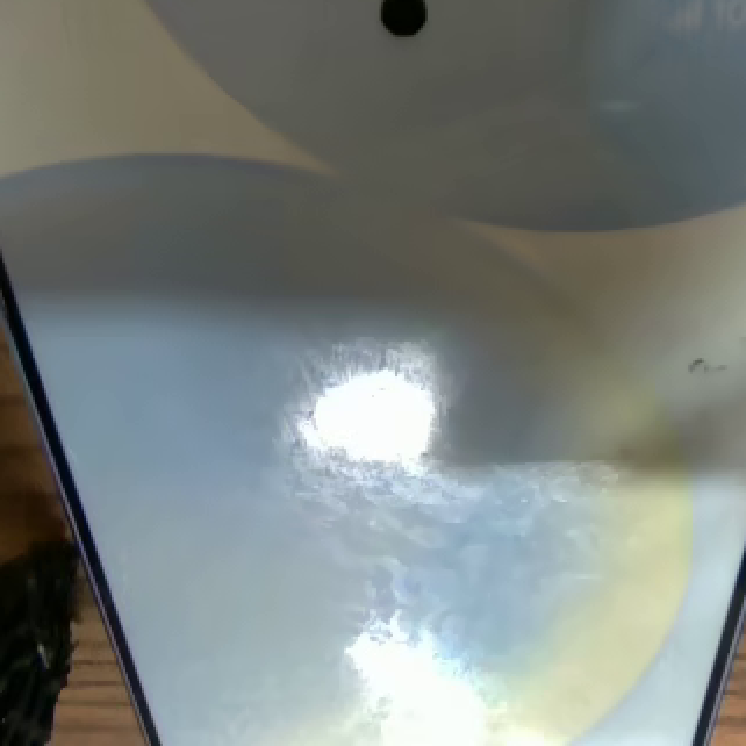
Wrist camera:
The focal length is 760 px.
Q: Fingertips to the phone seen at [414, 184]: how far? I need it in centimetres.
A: It measures 5.5cm.
